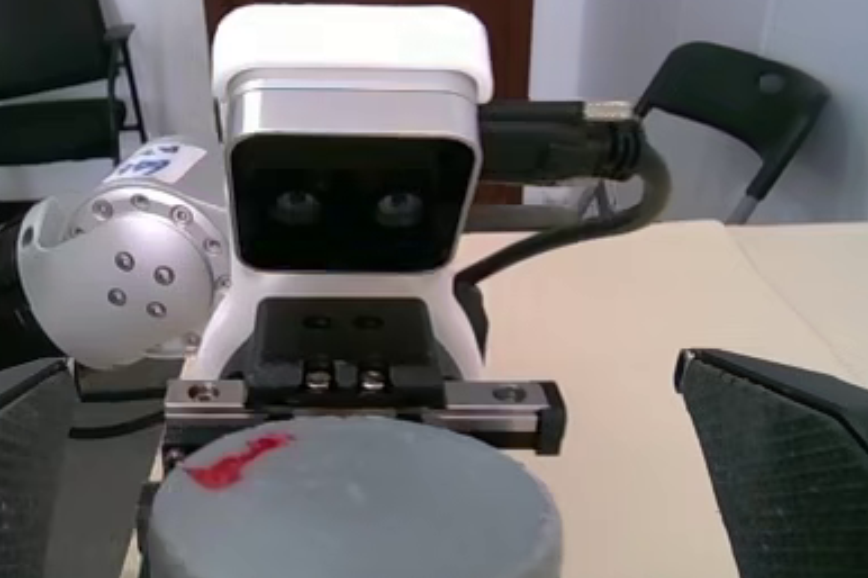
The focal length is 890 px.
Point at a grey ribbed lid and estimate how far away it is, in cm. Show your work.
Location: (338, 554)
Edges: (151, 554), (558, 554)
Apparent size = 558 - 151 = 407 px
Physical size: about 3.9 cm
Depth = focal length * physical size / apparent size = 890 * 3.9 / 407 = 8.5 cm
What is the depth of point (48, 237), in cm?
25.8
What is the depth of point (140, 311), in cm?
25.9
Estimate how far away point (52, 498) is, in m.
0.091
